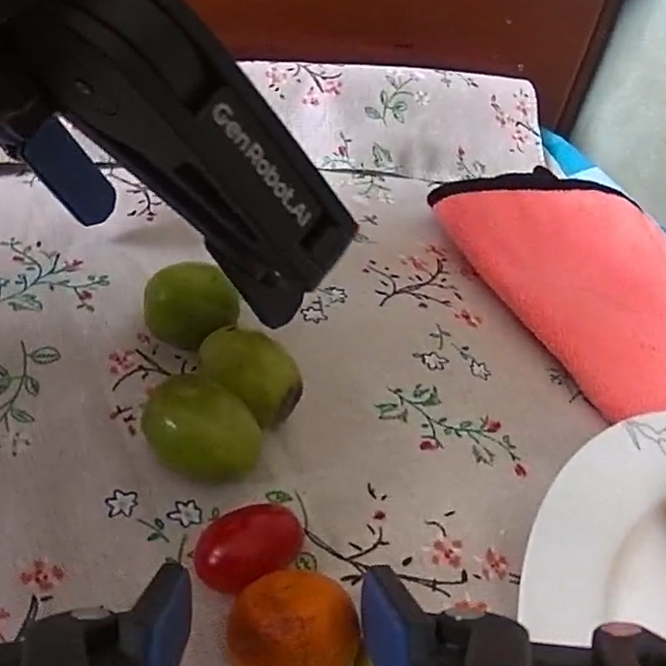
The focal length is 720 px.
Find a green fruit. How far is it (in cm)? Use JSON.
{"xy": [198, 428], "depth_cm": 19.9}
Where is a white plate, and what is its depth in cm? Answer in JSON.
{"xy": [602, 558], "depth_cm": 20.1}
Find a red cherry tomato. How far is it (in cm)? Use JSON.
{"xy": [252, 541], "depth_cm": 18.3}
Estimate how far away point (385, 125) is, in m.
0.365
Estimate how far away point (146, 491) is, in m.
0.208
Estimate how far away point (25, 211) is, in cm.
29.3
